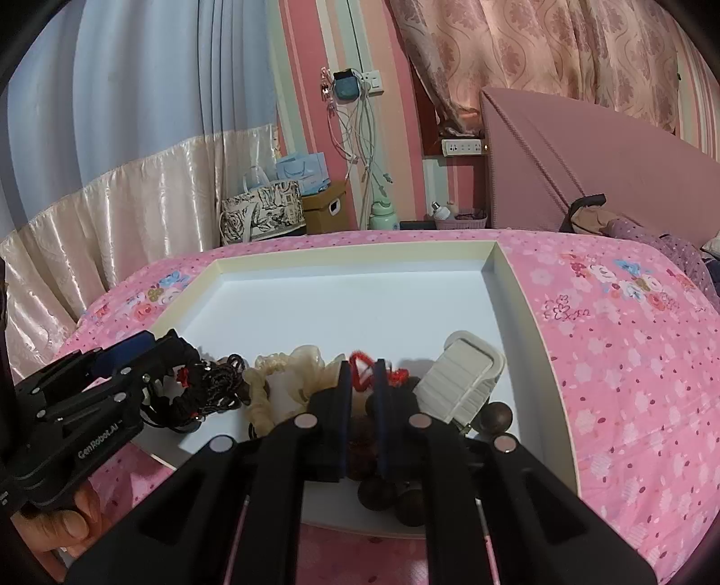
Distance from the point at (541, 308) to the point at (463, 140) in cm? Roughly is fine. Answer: 83 cm.
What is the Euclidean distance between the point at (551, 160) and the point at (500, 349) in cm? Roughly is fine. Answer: 88 cm.
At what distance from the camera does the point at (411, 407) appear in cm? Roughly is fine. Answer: 9 cm.
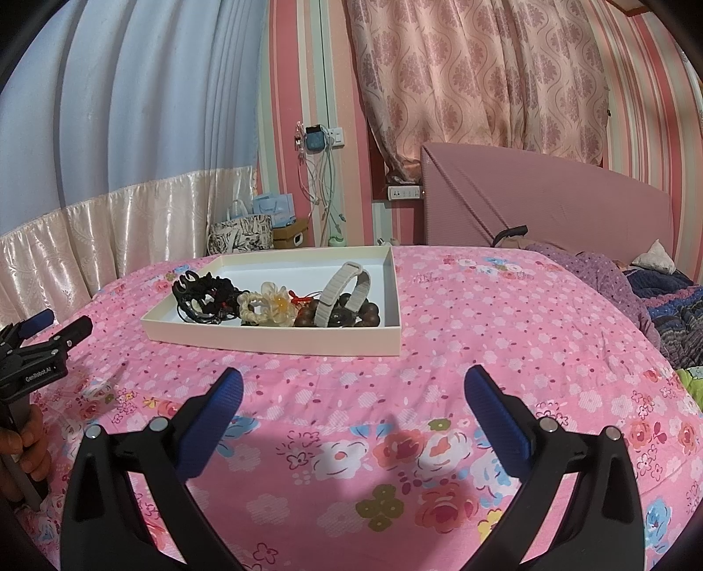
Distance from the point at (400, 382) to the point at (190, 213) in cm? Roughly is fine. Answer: 79 cm.
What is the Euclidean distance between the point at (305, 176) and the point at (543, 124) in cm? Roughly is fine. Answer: 117 cm.
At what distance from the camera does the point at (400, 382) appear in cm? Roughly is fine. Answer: 22 cm.
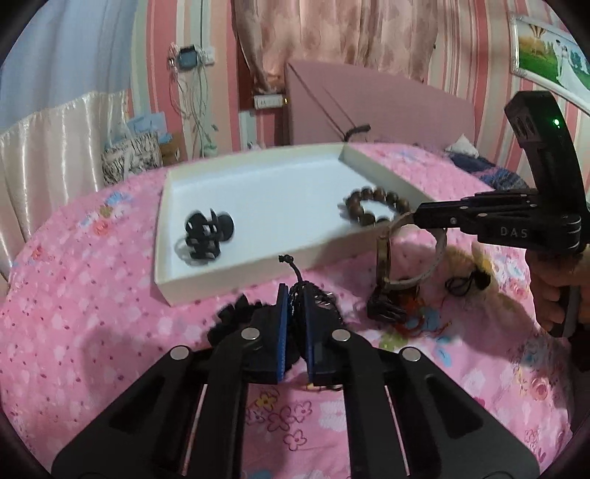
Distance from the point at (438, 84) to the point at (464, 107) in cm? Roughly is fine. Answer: 43 cm.
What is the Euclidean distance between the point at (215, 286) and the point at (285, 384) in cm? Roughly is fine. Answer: 9 cm.
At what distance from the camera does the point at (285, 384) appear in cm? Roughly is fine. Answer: 12 cm.
